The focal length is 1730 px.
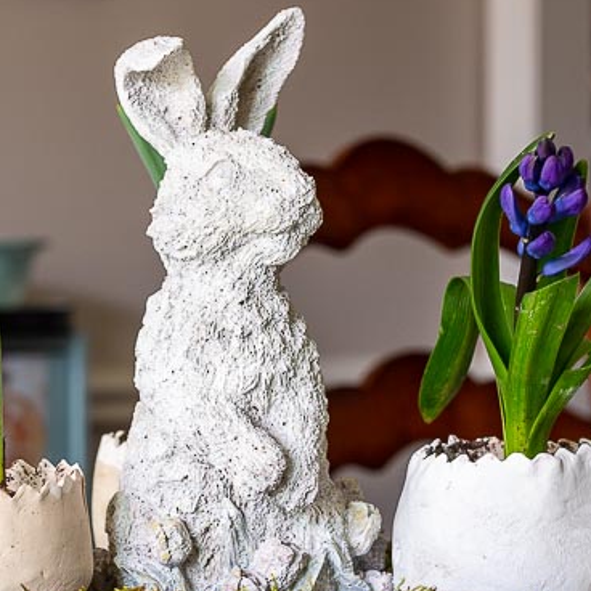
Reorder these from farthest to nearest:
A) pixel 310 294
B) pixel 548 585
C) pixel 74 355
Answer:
pixel 310 294 → pixel 74 355 → pixel 548 585

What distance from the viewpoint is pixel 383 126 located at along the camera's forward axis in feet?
10.4

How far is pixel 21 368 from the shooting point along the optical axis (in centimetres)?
244

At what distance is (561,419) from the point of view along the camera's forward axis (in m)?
1.58

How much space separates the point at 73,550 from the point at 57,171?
7.56ft

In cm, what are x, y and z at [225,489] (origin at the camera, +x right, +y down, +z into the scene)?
(-3, 7, 63)

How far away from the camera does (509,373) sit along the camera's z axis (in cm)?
64

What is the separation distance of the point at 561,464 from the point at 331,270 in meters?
2.50

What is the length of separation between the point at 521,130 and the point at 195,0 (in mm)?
651

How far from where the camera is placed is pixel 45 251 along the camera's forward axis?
2.85m

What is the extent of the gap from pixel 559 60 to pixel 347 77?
0.39 metres

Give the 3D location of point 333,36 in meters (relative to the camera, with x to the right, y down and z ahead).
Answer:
(0.07, -0.46, 3.13)

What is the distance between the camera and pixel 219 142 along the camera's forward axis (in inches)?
25.5

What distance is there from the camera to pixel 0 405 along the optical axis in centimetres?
64

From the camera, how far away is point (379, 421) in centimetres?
154

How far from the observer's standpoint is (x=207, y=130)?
0.66 meters

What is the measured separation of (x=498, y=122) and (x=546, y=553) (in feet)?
8.73

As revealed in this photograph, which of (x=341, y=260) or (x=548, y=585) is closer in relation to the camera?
(x=548, y=585)

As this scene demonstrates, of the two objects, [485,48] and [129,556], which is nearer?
[129,556]

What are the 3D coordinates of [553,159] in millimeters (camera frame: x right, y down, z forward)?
(93, -49, 638)

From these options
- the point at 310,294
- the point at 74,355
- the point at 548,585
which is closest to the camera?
the point at 548,585

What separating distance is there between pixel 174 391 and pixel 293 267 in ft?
7.95
